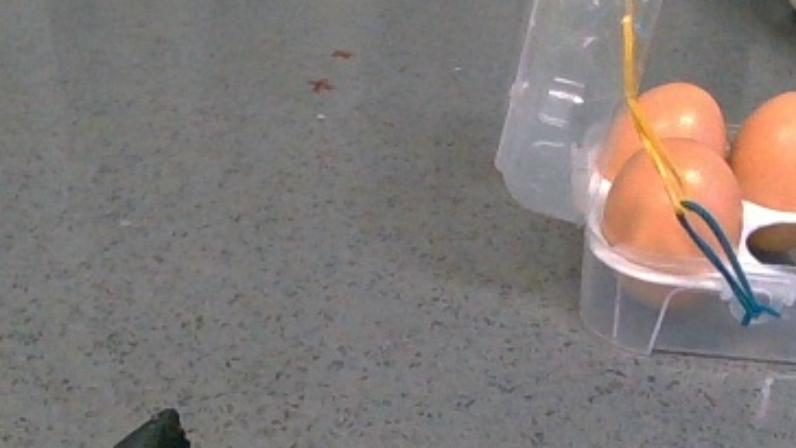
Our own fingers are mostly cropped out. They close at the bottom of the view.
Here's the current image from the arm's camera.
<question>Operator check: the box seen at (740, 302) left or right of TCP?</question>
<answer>Right</answer>
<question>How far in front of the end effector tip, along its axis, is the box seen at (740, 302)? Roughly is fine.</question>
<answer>5 inches</answer>
